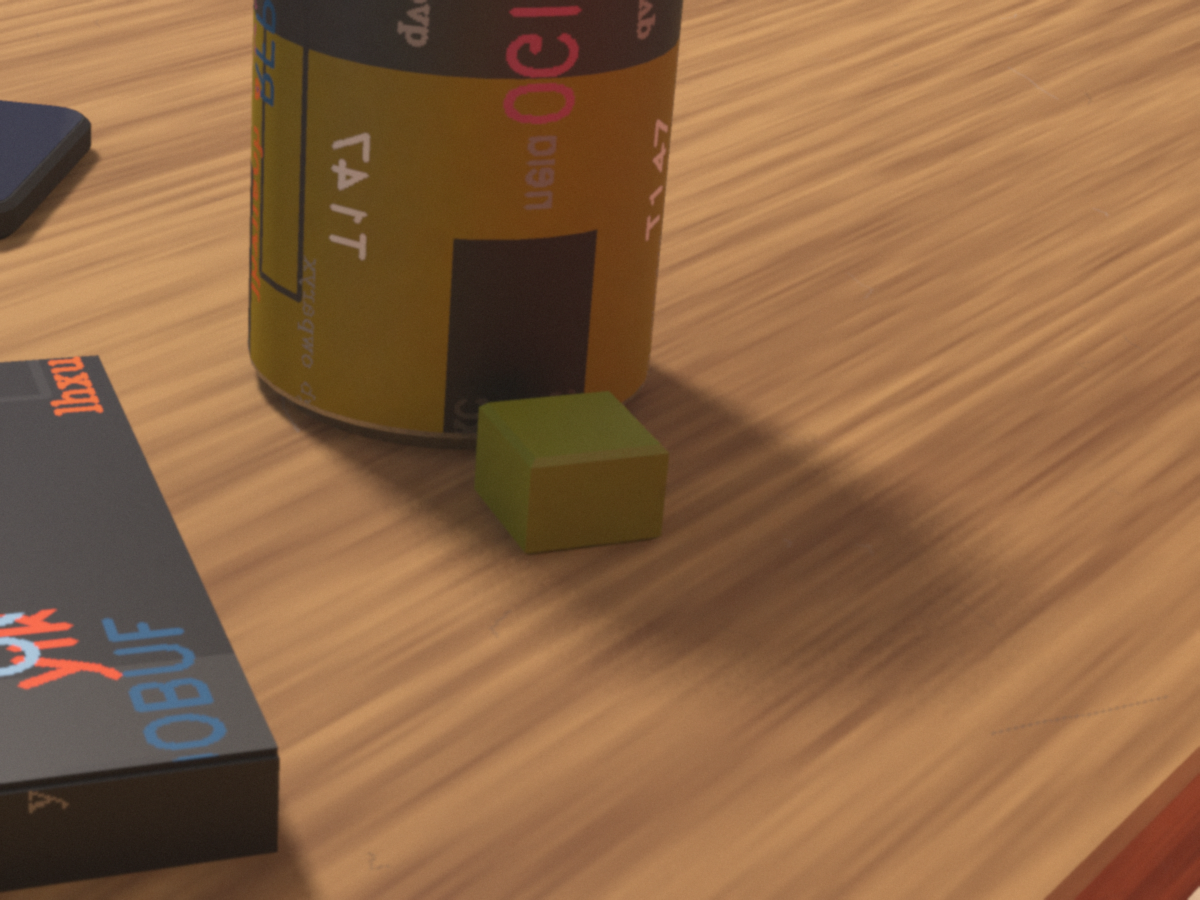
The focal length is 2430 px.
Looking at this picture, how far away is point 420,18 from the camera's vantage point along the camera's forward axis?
1.270 ft

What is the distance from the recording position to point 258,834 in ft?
1.012

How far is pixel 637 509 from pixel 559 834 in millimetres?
85

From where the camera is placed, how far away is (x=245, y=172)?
1.792ft

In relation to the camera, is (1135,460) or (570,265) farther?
(1135,460)

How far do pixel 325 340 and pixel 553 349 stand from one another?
3.9 cm

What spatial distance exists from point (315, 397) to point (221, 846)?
0.129m

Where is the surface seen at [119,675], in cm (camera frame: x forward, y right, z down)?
(31.8, -6.3, 2.9)

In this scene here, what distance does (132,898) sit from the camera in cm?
30.0

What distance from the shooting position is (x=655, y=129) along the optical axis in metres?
0.417

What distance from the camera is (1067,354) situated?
485mm

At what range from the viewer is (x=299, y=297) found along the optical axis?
0.417m

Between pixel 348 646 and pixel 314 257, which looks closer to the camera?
pixel 348 646

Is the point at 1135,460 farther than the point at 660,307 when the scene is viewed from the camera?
No

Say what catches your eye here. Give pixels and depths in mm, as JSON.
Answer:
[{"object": "block", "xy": [570, 472], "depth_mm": 385}]

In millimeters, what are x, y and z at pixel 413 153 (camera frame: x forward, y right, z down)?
(397, -30, -48)

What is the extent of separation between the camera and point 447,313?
0.408 meters

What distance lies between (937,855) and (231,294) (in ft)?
0.704
